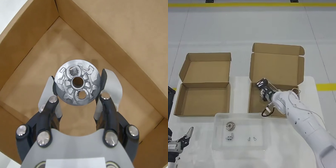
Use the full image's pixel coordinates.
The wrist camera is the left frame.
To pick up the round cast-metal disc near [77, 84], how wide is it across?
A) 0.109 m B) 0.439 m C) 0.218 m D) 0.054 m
D
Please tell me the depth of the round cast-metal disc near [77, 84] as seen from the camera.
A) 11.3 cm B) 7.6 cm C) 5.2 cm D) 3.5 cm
A
